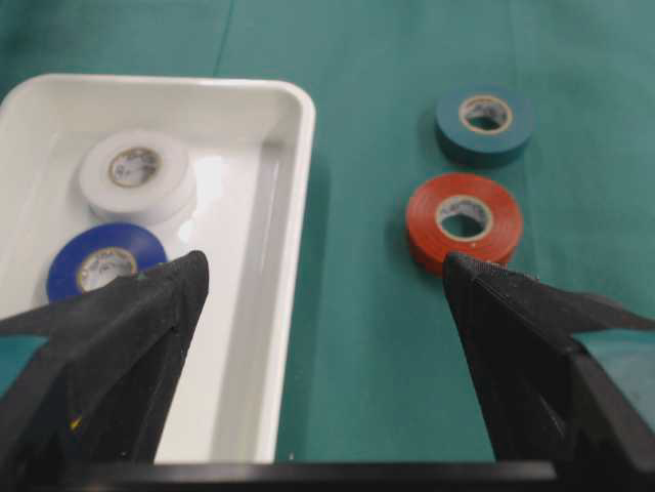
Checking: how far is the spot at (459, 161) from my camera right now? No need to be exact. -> roughly 48 cm
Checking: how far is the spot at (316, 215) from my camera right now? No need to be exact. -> roughly 46 cm
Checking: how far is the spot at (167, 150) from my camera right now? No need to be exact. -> roughly 46 cm
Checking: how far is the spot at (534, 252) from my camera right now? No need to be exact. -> roughly 44 cm
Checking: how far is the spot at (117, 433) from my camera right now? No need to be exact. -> roughly 13 cm
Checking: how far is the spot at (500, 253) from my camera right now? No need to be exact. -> roughly 41 cm
